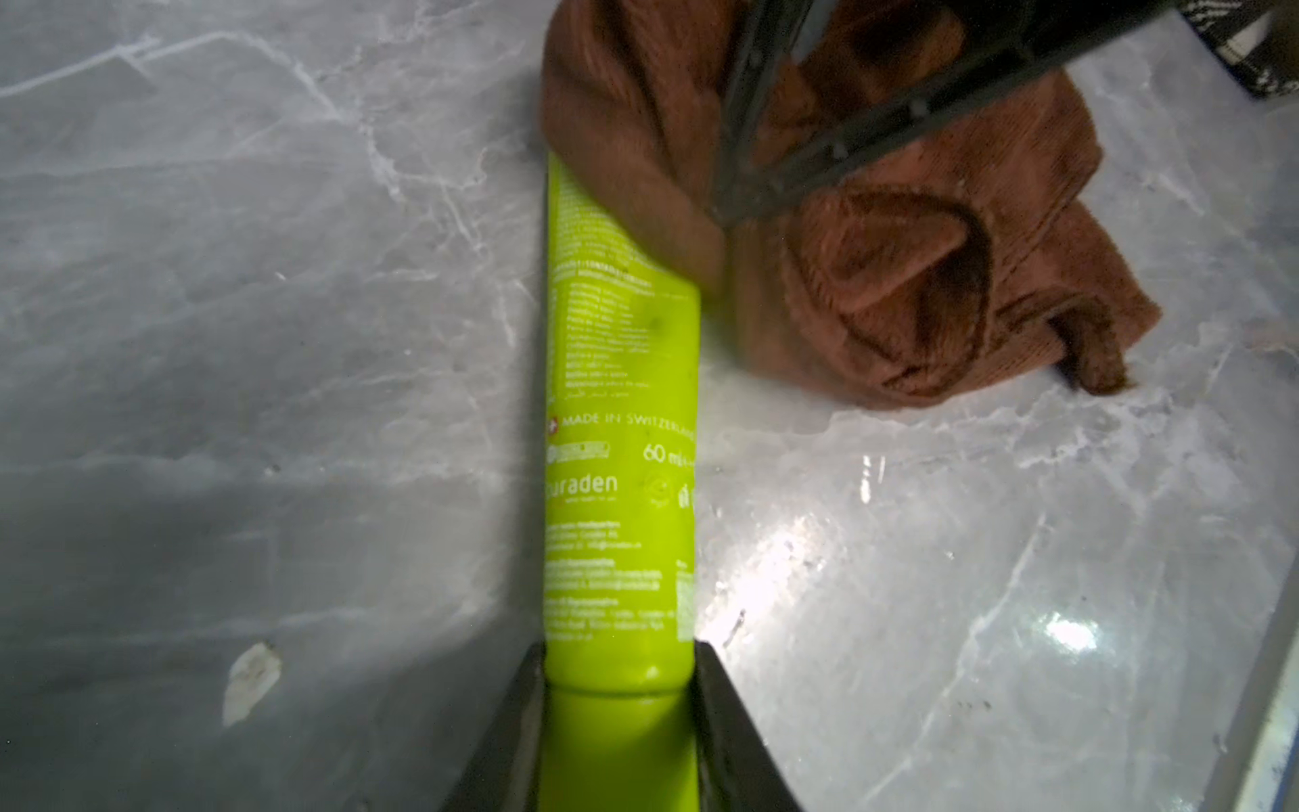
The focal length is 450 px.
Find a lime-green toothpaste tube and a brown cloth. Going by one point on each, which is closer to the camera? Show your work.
Lime-green toothpaste tube: at (624, 308), depth ≈ 9.8 cm
Brown cloth: at (940, 275), depth ≈ 12.2 cm
Comparison: 9.8 < 12.2
Closer: lime-green toothpaste tube
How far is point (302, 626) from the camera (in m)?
0.091
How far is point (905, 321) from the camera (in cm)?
12.1
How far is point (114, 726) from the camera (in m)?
0.082
